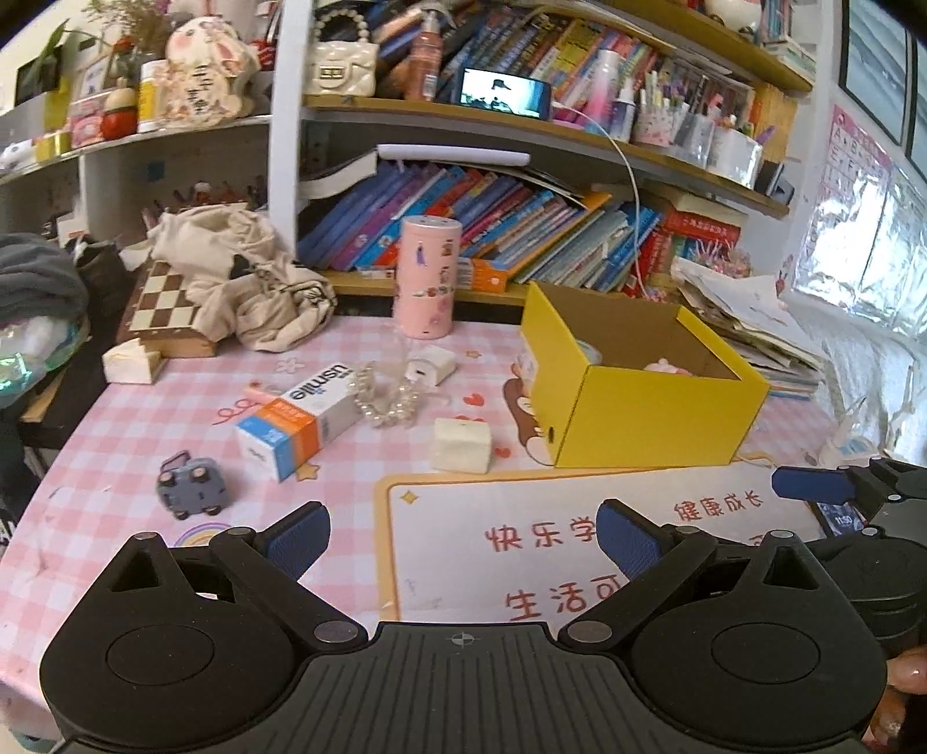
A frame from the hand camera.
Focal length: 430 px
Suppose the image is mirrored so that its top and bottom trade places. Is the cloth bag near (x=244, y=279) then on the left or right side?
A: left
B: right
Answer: A
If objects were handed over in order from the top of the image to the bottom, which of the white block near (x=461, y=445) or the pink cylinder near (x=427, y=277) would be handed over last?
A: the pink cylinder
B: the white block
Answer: B
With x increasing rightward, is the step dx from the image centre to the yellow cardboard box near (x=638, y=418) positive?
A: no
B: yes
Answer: B
